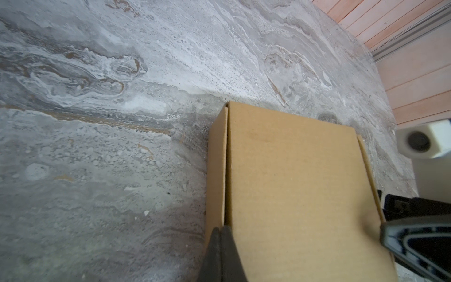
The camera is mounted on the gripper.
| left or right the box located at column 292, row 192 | Right |
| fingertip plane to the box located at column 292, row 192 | 2.9 centimeters |
